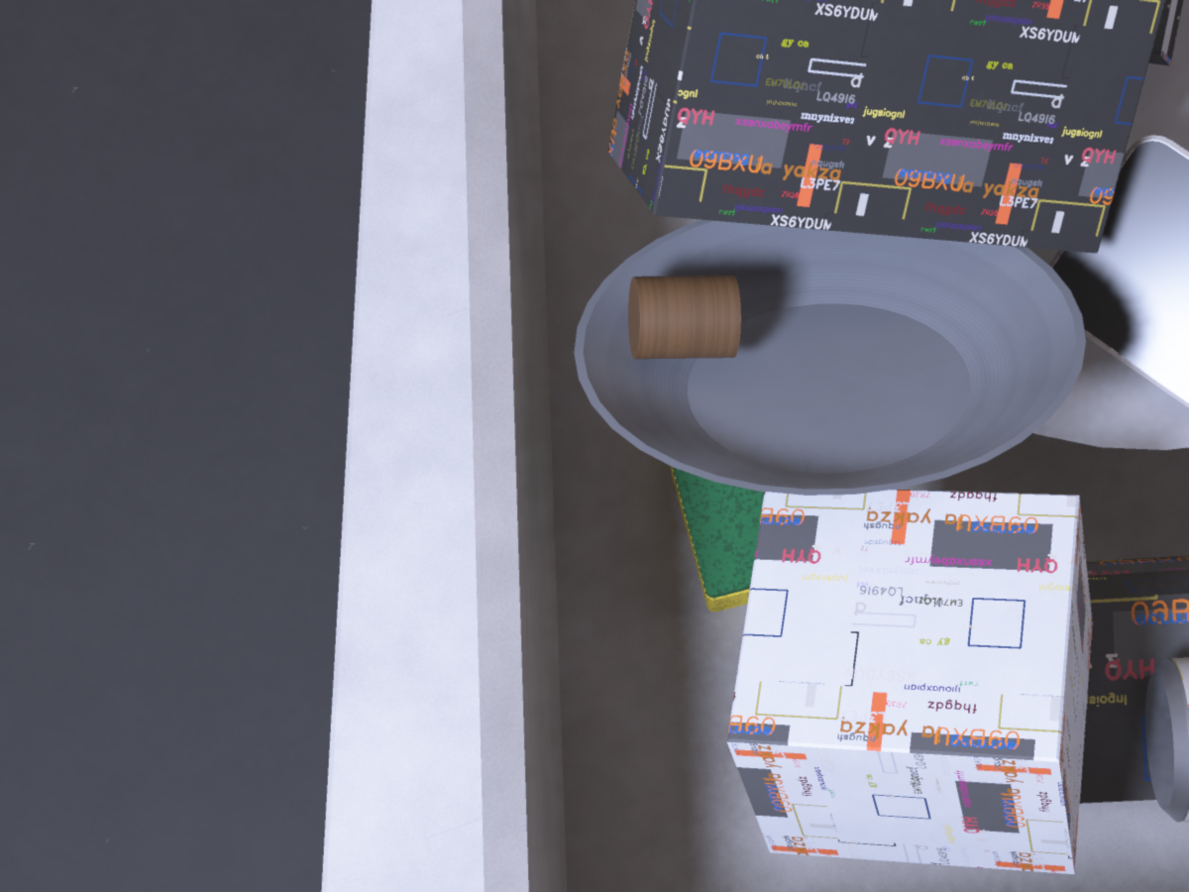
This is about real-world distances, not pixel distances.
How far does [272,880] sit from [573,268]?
82.5 cm

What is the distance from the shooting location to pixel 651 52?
2.731 ft

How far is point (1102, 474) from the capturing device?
953 mm

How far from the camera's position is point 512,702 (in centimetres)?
77.0

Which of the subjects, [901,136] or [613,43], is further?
[613,43]

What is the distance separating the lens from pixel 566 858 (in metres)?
0.922

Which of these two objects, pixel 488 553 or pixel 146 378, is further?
pixel 146 378

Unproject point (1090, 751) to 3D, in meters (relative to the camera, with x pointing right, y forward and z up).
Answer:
(0.168, 0.850, -0.104)

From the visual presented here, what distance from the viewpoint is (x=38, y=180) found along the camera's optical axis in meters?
1.872

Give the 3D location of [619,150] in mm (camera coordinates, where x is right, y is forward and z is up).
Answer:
(9, 861, 102)

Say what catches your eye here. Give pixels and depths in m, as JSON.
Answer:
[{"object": "plate", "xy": [839, 358], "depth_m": 0.855}, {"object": "cylinder", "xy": [684, 317], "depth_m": 0.828}]

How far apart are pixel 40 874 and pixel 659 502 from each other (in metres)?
0.896

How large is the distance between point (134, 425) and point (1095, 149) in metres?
1.085

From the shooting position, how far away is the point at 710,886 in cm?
91.5

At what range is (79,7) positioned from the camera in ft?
6.280

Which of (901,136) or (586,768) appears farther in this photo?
(586,768)

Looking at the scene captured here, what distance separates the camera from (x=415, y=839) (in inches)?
36.63

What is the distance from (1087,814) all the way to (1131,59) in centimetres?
27.4
